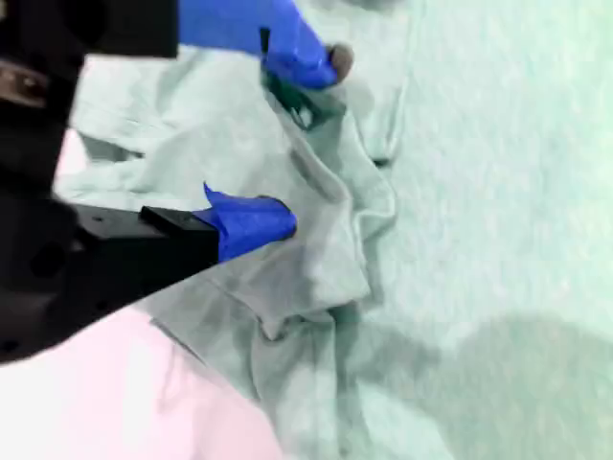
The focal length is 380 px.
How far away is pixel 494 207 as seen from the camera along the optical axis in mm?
119

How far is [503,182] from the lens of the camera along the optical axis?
0.392ft

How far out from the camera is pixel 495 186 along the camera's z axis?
12.0 centimetres

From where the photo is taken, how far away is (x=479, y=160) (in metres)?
0.123

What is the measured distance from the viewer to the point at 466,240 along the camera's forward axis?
12.1 centimetres

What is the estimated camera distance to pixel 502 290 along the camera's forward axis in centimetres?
11.4

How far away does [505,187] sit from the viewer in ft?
0.391

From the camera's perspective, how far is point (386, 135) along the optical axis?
0.135 meters
